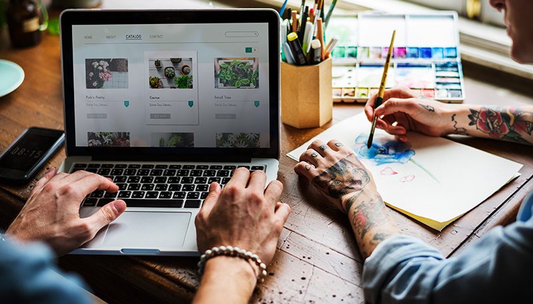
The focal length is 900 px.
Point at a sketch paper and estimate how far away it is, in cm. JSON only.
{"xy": [423, 171], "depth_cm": 129.6}
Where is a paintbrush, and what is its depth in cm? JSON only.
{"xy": [381, 91], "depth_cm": 140.8}
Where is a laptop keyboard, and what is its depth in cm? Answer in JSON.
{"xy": [158, 183], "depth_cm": 127.3}
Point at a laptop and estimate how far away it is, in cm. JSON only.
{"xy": [168, 115], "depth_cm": 131.5}
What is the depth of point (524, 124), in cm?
135.0
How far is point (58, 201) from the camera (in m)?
1.207
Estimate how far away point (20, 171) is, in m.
1.337
